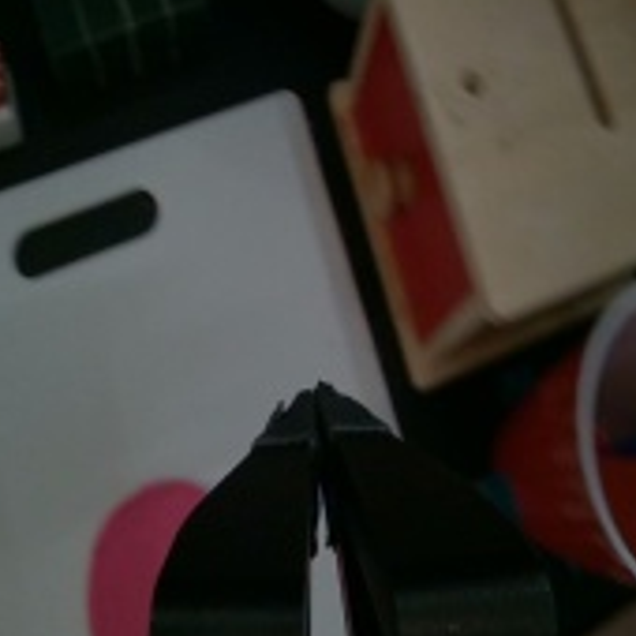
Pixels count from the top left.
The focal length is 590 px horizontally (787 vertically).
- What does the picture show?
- A dim, blurry view past a dark gripper shows a white board with a slot handle and a pink object on it, beside a wooden box with a red front and a red container with a pale rim.
- Distance of the box at (x=551, y=99) from the lens? No need to be exact. Don't use digits.
- Two hundred fifty-two millimetres
- How far does the spot at (x=454, y=585) lie from the point of view of this shot? No need to be exact. Don't use digits.
- Seventy-two millimetres
- Say the depth of the spot at (x=241, y=316). No need to be exact. Don't use digits.
- Three hundred twenty-two millimetres
